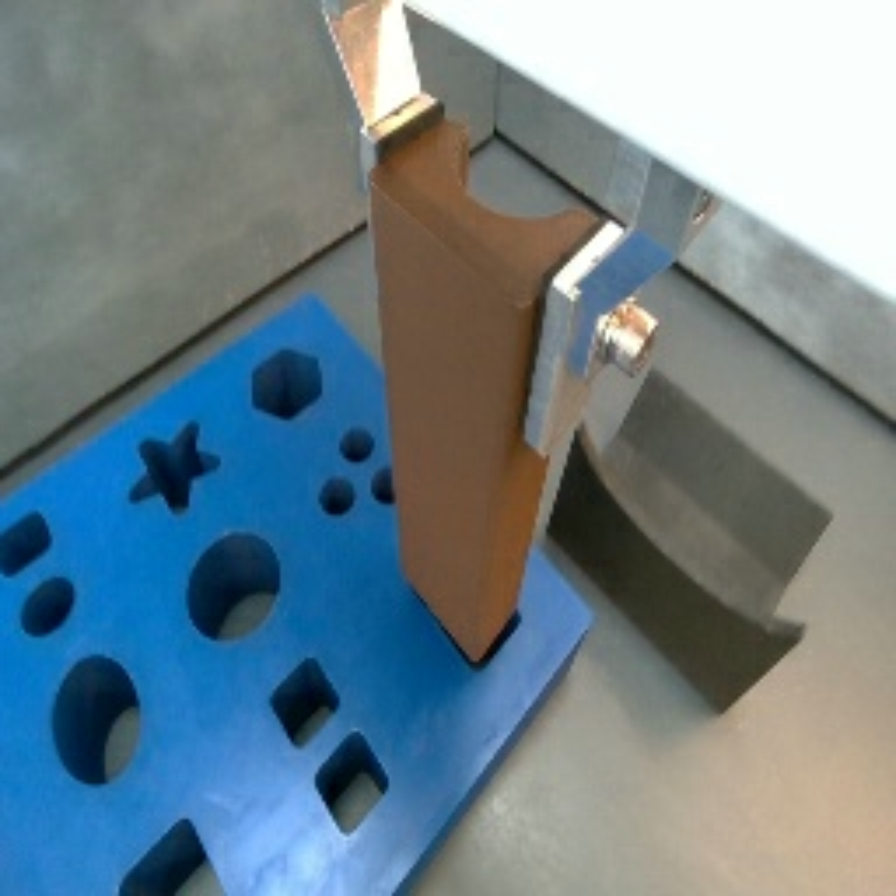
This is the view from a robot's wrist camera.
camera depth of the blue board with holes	9.5 inches
